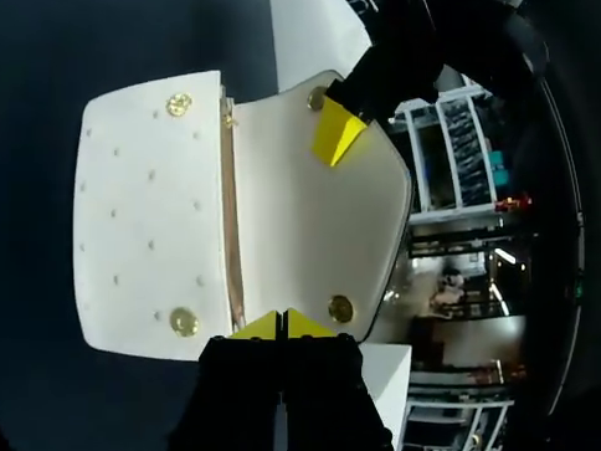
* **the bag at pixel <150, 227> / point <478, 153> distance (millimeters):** 2623
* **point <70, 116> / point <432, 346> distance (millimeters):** 3739
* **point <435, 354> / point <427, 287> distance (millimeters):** 918
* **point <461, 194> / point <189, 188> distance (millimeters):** 2477
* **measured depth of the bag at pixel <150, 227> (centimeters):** 17.3
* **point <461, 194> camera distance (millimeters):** 2087
